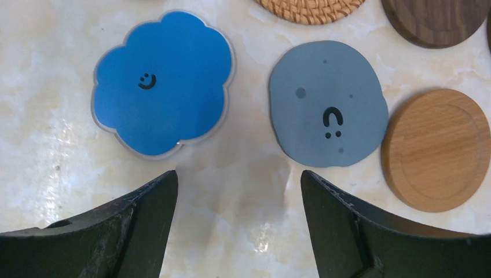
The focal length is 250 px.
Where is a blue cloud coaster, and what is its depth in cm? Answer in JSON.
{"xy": [162, 75], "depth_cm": 14.6}
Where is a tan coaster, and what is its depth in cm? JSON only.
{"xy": [437, 141], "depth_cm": 18.0}
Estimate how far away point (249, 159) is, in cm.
16.0
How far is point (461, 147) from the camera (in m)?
0.18
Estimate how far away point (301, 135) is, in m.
0.16
